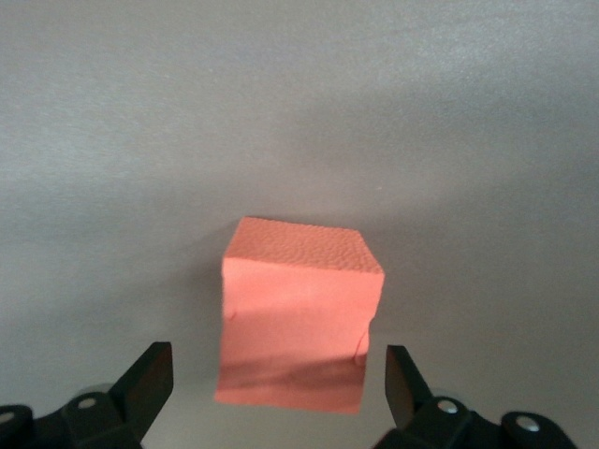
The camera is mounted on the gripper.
**Question:** how wide would u say the orange block @ (x=298, y=313) is
Tell me briefly.
**Answer:** About 2.1 in, judging by the image.

**Question:** Please, the length of the orange block @ (x=298, y=313)? Tell me briefly.
**Answer:** Probably 3.1 in.

